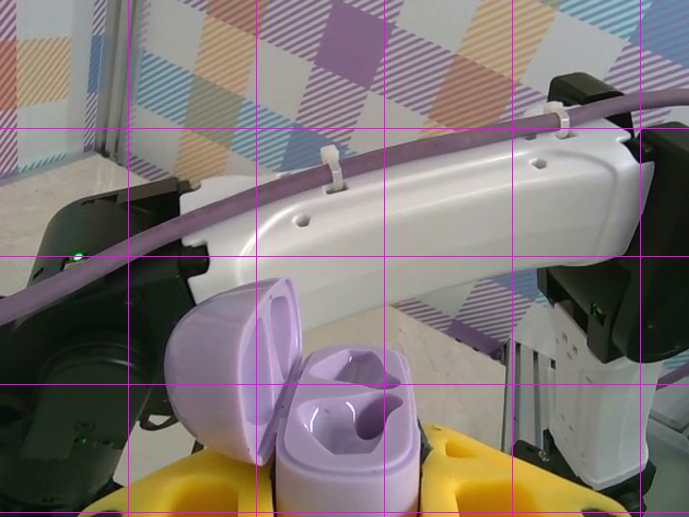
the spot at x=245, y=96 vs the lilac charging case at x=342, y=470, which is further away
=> The spot at x=245, y=96.
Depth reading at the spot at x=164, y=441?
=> 0.434 m.
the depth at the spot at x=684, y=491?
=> 0.636 m.
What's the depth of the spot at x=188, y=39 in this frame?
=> 0.745 m.
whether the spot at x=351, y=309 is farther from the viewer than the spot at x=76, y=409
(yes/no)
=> Yes.
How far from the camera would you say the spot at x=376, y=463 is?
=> 0.061 m.
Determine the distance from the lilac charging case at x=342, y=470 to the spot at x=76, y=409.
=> 0.137 m.
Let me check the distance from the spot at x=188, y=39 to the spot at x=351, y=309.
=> 0.688 m.
